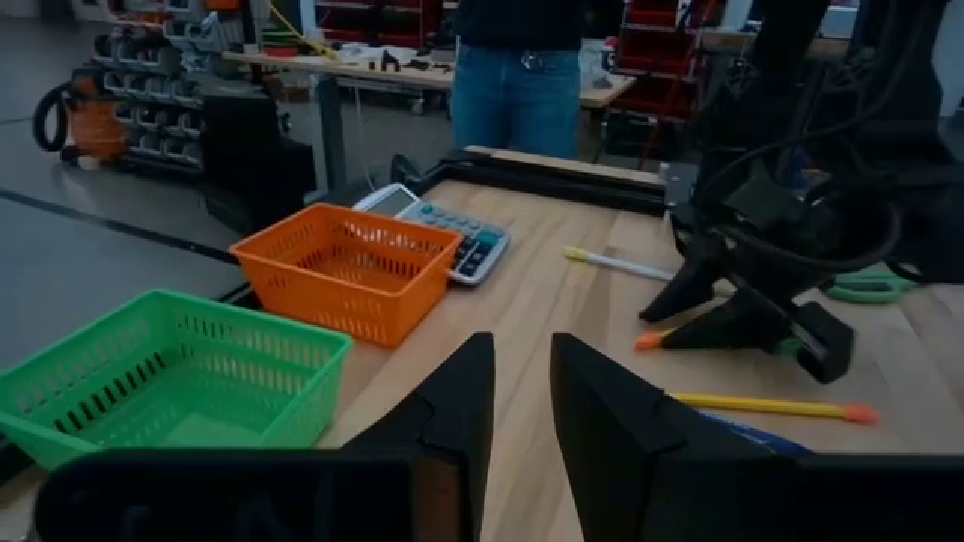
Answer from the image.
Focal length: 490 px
side shift to align with the orange bin at (363,294) (inches):
left 3.7
fingertip centering move for the yellow pencil (inches):
right 9.5 and down 5.7
approach-axis distance from fingertips to the yellow pencil (inches):
7.1
the calculator lateral offset from the gripper axis (inches):
left 4.3
gripper advance needed to reach the orange bin at (363,294) (inches):
8.5
